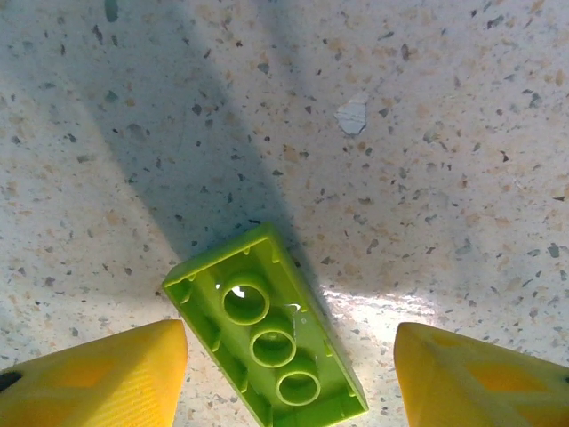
Q: Work out how far the gripper fingertips are from the lime green lego near (267, 334).
A: 8 mm
